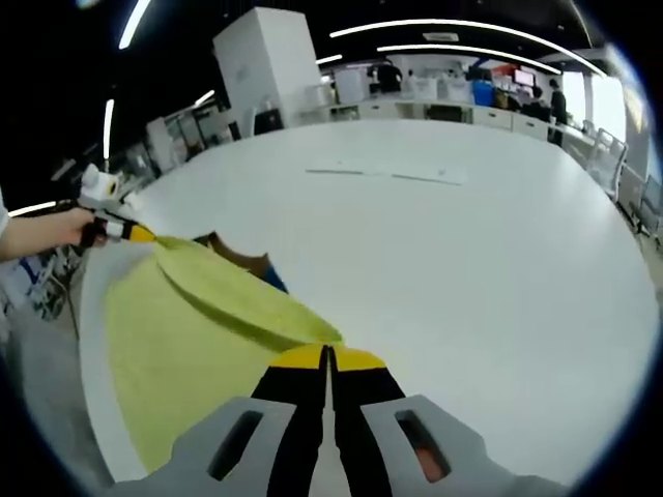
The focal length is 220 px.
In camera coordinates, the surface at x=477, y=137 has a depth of 46.8 centimeters.
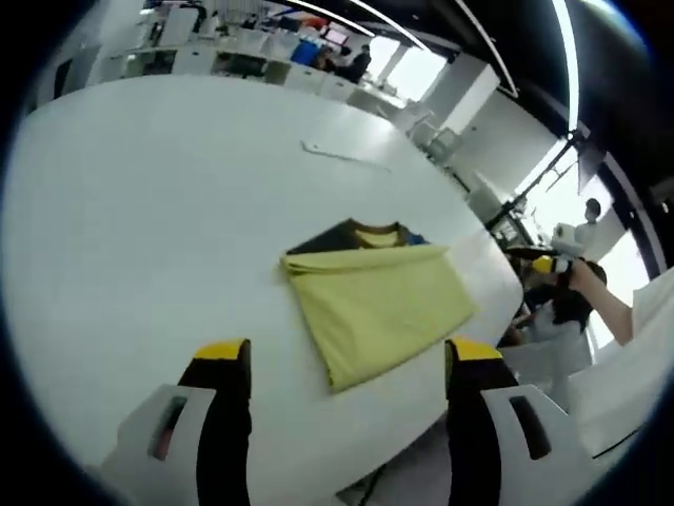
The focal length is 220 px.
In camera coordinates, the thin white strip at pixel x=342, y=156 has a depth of 54.8 centimeters.
